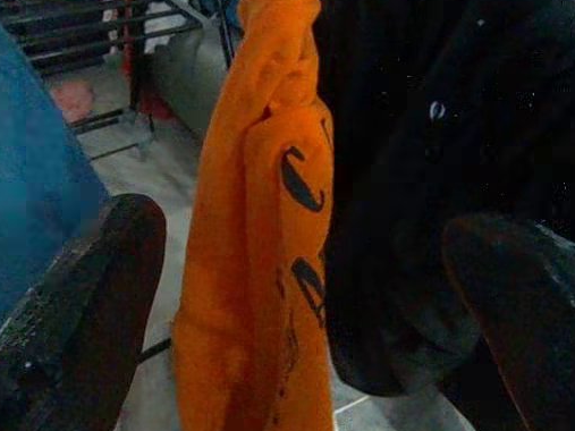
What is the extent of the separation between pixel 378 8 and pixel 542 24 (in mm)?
102

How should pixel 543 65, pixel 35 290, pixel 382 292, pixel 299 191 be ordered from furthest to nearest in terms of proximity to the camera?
pixel 382 292, pixel 543 65, pixel 299 191, pixel 35 290

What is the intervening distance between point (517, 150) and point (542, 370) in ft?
0.70

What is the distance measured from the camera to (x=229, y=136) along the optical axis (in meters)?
0.19

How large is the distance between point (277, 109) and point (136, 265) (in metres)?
0.10

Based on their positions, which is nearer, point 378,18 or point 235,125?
point 235,125

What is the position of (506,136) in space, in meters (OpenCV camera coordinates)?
(0.123, -0.045, 0.260)

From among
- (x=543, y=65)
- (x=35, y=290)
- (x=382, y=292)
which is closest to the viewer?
(x=35, y=290)

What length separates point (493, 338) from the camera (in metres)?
0.09

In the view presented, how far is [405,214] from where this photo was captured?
309 mm

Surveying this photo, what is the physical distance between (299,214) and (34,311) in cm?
11.1

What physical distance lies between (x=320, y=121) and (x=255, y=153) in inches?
1.07

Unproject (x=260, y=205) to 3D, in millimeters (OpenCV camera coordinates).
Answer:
(-11, -4, 180)

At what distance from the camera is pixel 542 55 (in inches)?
9.55

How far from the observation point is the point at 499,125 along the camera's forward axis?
262mm

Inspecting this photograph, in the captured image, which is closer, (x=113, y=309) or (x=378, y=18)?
(x=113, y=309)

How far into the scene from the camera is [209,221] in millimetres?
215

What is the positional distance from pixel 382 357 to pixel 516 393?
30.6 centimetres

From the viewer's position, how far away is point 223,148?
19.0 centimetres

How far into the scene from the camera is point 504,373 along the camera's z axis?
0.08m

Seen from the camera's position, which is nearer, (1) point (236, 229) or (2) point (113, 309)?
(2) point (113, 309)

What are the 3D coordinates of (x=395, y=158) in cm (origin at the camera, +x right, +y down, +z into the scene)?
(7.0, -3.8, 30.2)

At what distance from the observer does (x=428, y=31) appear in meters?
0.28
